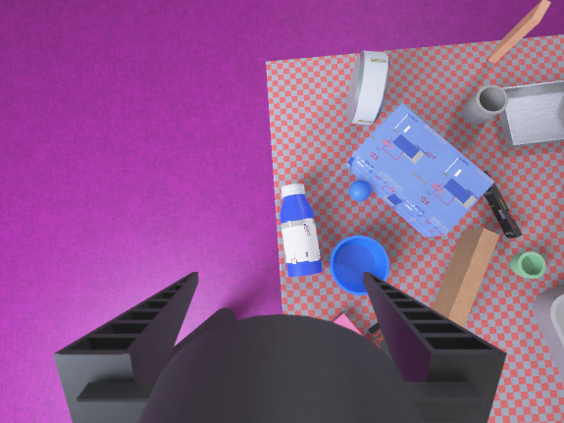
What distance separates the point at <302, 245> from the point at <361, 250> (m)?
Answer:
0.089 metres
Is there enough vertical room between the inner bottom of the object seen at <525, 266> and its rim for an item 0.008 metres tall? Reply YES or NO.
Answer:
YES
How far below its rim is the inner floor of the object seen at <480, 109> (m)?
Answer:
0.030 metres
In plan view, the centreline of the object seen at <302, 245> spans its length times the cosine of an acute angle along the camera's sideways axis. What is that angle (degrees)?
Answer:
82 degrees
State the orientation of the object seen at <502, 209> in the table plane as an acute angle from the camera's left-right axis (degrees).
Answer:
67 degrees
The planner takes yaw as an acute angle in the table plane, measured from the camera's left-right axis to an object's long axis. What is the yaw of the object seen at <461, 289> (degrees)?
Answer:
65 degrees
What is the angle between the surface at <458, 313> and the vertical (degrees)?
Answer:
90 degrees
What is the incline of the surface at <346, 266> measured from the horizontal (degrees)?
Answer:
0 degrees
